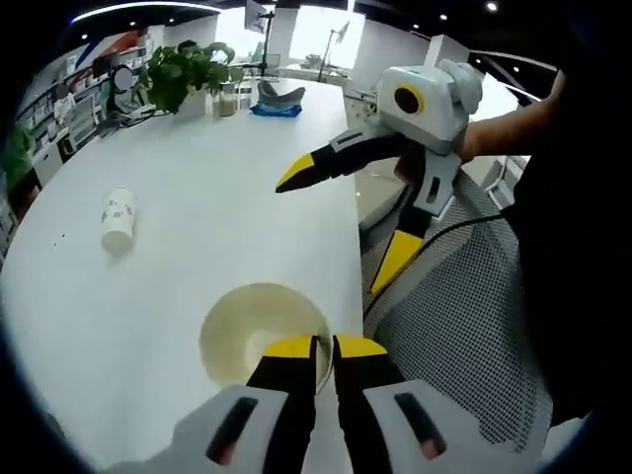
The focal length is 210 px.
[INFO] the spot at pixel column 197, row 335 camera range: 177 millimeters
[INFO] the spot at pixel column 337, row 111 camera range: 798 millimeters
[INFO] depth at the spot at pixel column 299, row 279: 250 millimeters
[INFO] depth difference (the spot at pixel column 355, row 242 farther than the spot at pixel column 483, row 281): 146 millimeters
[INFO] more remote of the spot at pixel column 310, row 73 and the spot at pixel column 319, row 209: The spot at pixel column 310, row 73
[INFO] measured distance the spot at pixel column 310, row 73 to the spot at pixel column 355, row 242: 3433 millimeters
